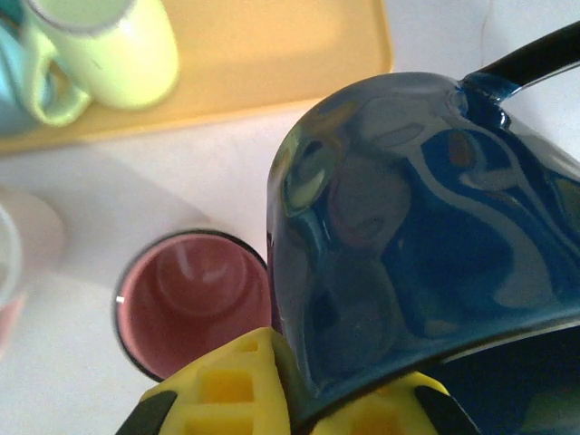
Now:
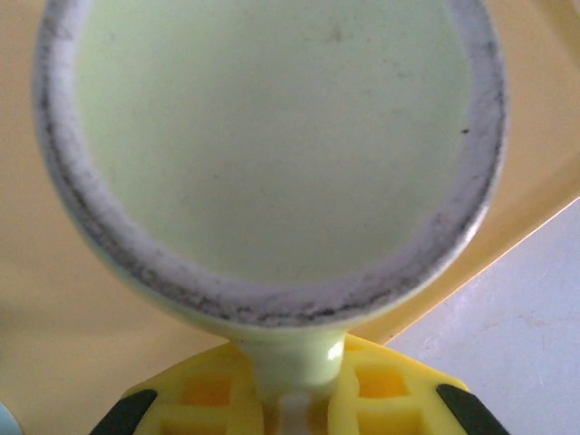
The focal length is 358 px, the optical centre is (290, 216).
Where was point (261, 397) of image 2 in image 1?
on the gripper
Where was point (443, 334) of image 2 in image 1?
[262, 136]
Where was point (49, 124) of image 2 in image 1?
out of view
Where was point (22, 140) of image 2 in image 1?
out of view
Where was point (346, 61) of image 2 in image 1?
out of view
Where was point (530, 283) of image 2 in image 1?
hidden
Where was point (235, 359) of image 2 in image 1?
on the gripper
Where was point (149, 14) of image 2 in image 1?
out of view
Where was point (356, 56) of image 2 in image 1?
out of view
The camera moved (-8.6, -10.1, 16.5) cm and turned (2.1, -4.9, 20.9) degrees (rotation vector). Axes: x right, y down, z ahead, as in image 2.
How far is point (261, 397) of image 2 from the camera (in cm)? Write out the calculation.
In image 1: it moves with the camera, so can't triangulate
Estimated depth ≈ 6.1 cm
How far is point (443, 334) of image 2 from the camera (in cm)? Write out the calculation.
In image 1: (262, 136)
Lens distortion: small
Without the rotation = (262, 136) rotated by (-2.1, 4.9, -20.9) degrees = (268, 159)
Parallax in x = 268 - 443 = -175 px
Pixels from centre = 268 - 290 = -22 px
Depth = (focal length · move right - pixels from centre · move ahead) / parallax = (358 · (-8.6) - (-22) · 16.5) / (-175) = (-3078.8 - (-363)) / (-175) = -2715.8 / (-175) = 15.5 cm
